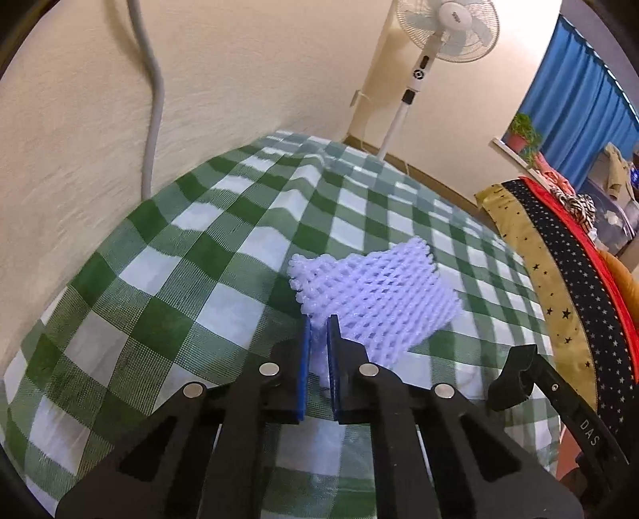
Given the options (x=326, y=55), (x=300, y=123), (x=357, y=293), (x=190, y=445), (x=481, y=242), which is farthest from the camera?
(x=300, y=123)

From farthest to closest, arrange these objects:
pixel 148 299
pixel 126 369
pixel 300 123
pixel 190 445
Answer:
pixel 300 123 → pixel 148 299 → pixel 126 369 → pixel 190 445

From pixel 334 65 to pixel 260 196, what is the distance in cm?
44.9

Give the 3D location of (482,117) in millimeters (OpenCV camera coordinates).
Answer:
(869, -761, 926)

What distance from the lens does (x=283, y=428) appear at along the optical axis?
100mm

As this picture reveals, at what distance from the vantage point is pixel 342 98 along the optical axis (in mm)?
695

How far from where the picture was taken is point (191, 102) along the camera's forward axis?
149 mm

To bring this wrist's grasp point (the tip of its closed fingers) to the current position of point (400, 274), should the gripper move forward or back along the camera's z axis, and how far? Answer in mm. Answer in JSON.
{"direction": "forward", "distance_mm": 39}

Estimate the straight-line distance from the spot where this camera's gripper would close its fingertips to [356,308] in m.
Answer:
0.025

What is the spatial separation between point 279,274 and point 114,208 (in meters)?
0.133

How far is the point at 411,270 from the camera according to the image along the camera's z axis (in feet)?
0.575

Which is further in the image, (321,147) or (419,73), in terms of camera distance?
(419,73)

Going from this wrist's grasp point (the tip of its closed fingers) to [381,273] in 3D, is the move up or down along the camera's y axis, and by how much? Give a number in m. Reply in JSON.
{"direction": "up", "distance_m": 0.026}

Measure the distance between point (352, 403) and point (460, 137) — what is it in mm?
1431

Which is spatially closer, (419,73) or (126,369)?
(126,369)

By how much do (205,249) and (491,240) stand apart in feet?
1.223

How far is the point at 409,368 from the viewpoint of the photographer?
146 mm

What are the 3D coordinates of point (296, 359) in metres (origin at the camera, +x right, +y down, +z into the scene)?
(-0.008, 0.037, 0.086)

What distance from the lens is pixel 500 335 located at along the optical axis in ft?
0.625

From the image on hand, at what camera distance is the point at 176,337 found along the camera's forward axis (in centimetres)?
10.5

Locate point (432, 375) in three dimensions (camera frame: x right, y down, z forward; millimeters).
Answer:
(80, 81, 148)

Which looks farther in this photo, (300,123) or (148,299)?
(300,123)

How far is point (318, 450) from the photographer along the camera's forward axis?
96 mm

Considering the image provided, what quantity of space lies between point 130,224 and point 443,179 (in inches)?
58.12

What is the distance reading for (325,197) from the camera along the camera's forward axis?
24.2cm

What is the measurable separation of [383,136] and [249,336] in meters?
1.343

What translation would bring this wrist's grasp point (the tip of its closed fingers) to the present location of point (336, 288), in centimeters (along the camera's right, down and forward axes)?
(1.1, -1.8, 1.3)
